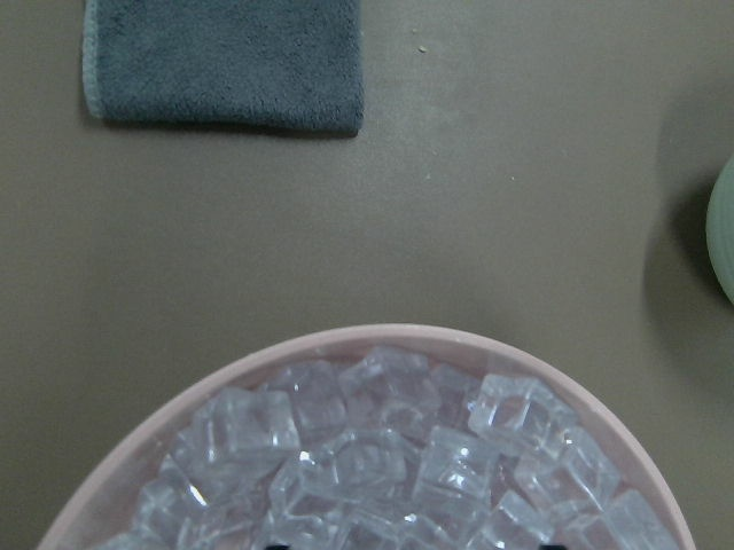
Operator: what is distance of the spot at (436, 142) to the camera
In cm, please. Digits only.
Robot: 27.2
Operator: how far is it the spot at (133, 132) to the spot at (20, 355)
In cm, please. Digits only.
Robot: 10.7
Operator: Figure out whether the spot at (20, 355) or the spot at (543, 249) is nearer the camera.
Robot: spot at (20, 355)
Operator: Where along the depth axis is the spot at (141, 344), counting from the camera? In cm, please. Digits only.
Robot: 22.9
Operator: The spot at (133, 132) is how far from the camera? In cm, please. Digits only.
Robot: 24.0
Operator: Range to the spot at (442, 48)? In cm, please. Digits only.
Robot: 28.0
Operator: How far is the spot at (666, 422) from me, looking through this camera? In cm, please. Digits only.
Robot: 27.9
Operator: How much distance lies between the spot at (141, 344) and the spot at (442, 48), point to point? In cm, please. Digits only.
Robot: 20.9
